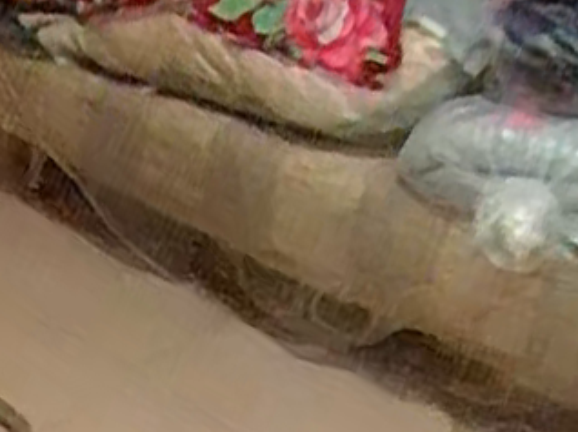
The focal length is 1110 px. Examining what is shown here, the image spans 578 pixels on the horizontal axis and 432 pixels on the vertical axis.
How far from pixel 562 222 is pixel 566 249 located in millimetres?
42

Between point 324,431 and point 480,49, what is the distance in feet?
2.077

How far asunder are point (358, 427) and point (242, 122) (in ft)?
1.718

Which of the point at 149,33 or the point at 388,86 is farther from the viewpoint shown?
the point at 149,33

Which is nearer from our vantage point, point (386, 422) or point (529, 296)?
point (529, 296)

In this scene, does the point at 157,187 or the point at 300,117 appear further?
the point at 157,187

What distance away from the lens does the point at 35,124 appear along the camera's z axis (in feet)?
7.306

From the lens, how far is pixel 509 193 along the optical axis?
61.19 inches

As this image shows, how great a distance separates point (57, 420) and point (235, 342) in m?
0.360

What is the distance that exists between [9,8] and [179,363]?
75.8cm

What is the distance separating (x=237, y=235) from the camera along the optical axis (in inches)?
78.11

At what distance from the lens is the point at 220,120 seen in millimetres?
1860

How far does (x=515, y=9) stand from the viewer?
153.1 cm

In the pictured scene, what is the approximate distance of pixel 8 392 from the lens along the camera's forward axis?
1.971 meters

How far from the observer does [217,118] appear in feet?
6.108

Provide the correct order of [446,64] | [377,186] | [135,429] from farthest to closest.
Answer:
[135,429] > [377,186] > [446,64]

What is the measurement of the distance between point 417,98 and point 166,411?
684 millimetres

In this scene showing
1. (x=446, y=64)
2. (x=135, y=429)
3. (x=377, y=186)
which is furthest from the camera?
(x=135, y=429)

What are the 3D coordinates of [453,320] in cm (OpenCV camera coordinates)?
(24.7, 16.0, 172.6)

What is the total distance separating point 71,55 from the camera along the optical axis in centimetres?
204.4

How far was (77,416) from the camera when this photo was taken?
1945mm

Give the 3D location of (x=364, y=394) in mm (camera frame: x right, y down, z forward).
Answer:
(123, 294, 1837)

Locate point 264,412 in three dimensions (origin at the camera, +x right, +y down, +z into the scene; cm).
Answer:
(-4.0, 32.6, 183.2)
